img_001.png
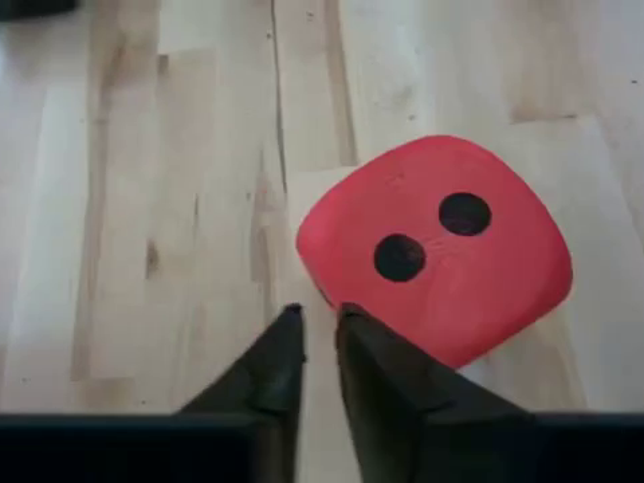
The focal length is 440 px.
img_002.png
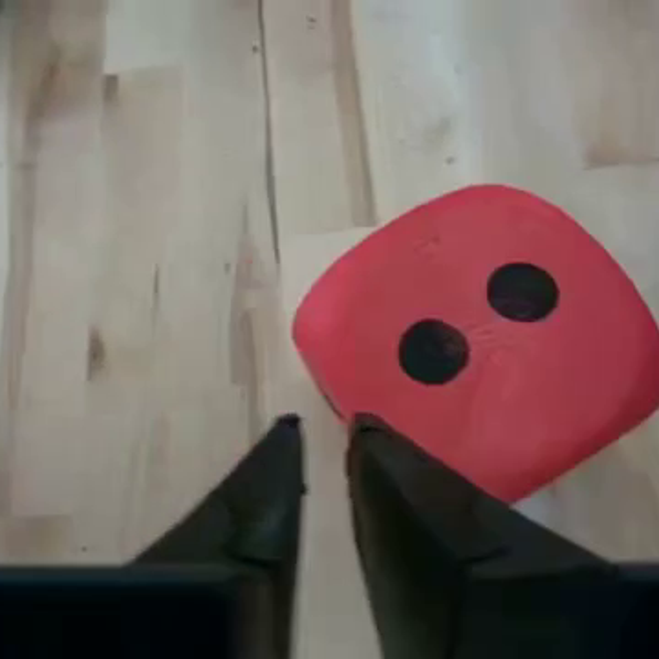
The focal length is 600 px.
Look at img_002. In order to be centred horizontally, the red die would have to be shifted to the left.
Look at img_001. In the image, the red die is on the right.
